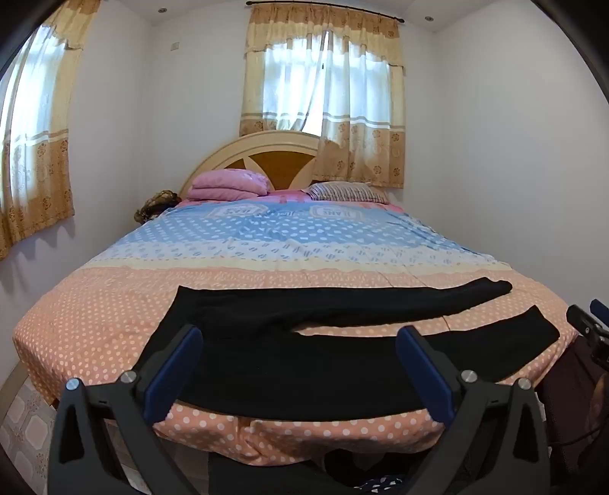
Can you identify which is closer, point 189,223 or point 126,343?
point 126,343

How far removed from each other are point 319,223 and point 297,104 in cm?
133.9

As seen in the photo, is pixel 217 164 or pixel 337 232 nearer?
pixel 337 232

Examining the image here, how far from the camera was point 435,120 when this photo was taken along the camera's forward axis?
1.730m

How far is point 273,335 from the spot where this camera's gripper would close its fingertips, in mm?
254

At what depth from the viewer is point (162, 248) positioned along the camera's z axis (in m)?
0.742

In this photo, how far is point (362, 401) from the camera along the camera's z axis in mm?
264

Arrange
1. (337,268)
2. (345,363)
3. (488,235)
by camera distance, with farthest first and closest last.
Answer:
1. (488,235)
2. (337,268)
3. (345,363)

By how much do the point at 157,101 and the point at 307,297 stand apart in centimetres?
245.4

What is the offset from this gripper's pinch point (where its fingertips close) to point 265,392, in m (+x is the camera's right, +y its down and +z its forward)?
(-0.043, 0.144, 0.146)

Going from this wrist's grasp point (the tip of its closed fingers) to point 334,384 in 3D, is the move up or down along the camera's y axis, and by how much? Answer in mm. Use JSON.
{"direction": "down", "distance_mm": 138}

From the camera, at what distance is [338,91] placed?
5.274 feet

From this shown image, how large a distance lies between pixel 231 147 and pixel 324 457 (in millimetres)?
2124

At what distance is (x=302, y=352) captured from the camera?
0.337m

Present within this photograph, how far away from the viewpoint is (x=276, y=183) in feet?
6.433

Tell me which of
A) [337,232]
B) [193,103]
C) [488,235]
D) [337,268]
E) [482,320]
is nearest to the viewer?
[482,320]

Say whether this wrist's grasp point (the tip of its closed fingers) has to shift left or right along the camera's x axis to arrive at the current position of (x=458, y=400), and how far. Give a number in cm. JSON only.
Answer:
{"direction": "right", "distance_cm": 5.7}

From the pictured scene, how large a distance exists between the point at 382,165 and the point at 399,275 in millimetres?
1640

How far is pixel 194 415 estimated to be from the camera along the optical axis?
0.784 feet

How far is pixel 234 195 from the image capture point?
1548 mm

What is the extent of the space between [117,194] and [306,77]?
1985mm

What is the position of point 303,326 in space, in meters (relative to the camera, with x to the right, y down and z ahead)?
(0.010, 0.116, 0.396)

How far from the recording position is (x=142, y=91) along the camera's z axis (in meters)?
1.519

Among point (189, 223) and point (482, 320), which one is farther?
point (189, 223)

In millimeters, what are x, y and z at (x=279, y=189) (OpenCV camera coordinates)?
(-157, -619, 1982)

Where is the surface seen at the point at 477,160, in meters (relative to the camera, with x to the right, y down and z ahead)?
(1.477, -0.810, 1.349)

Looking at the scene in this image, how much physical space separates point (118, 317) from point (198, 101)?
2112mm
